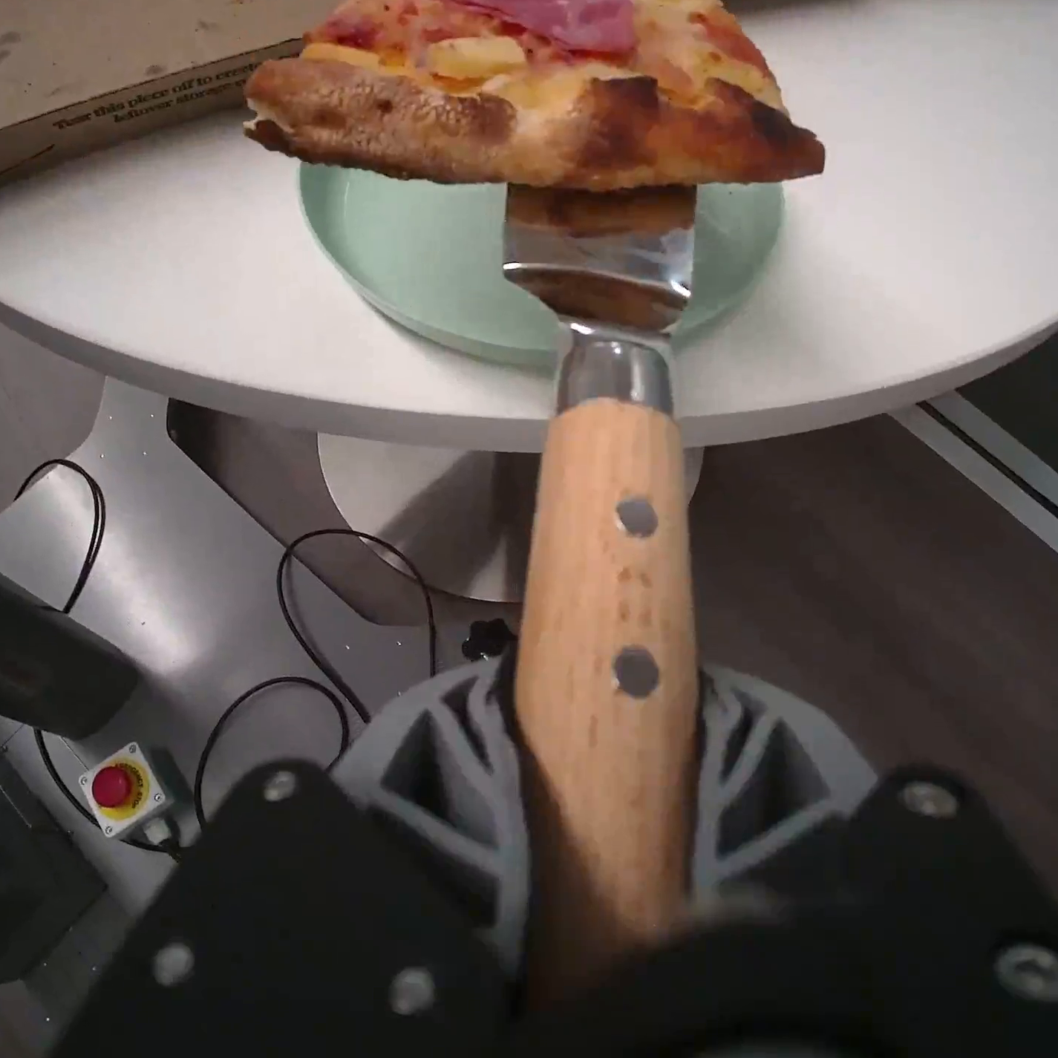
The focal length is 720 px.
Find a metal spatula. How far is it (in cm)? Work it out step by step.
Location: (607, 635)
Opposite edges: (525, 592), (690, 591)
Size in the image = sqrt((690 - 525)**2 + (592 - 591)**2) = 165 px
Real size ~ 2.5 cm
Distance = focal length * real size / size in the image = 720 * 2.5 / 165 = 10.9 cm
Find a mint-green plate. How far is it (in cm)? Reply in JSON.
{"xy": [422, 247], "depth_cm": 26.1}
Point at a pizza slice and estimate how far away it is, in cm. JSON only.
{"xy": [561, 58], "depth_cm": 14.6}
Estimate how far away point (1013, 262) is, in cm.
31.3
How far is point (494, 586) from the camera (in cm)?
90.5
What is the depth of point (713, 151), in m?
0.147
